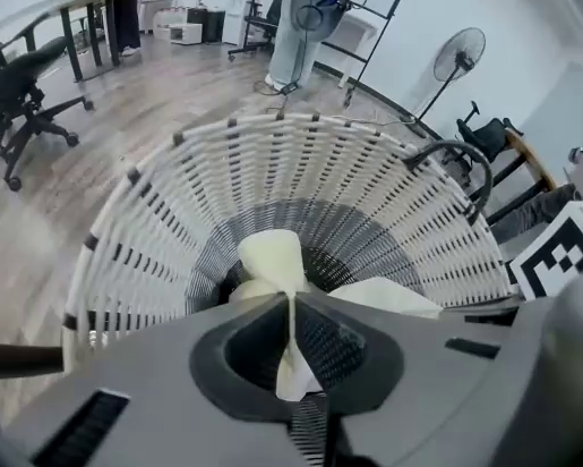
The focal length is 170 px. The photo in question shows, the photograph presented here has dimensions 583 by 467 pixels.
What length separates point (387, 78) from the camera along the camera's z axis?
1506 mm

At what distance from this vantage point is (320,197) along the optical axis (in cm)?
26.5

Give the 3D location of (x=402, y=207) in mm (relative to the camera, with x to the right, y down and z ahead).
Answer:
(174, -37, 241)

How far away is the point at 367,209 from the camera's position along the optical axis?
0.276 m

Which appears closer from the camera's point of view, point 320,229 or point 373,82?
point 320,229

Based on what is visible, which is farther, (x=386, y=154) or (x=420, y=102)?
(x=420, y=102)

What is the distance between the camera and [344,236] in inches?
13.40

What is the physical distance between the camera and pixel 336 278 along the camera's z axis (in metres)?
0.392

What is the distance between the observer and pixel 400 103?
1.710 m

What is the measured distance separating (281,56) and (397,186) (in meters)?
1.233

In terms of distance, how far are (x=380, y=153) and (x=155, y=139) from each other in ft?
2.647

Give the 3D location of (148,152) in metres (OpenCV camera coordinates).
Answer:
(-0.555, -0.299, 0.499)

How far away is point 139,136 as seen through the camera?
20.11 inches

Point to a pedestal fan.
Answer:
[459,54]

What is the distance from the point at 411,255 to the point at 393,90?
8.481ft

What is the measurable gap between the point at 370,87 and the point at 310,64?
139.3cm

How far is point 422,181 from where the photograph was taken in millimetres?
194

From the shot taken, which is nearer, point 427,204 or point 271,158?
point 271,158
